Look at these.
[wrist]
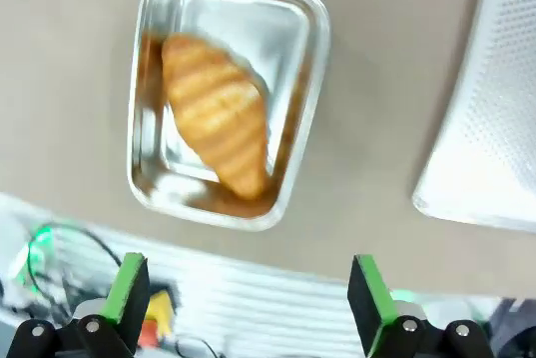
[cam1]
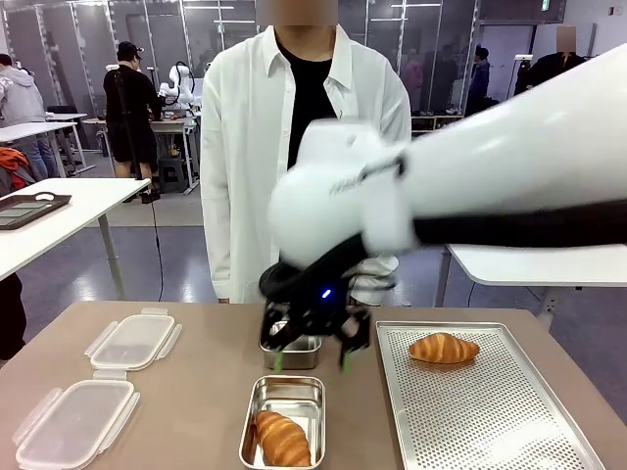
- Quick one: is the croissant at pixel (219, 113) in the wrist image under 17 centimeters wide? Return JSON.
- {"value": true}
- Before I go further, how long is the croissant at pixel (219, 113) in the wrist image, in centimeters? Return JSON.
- {"value_cm": 12.8}
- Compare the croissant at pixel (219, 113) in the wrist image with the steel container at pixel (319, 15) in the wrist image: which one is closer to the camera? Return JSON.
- {"value": "steel container"}
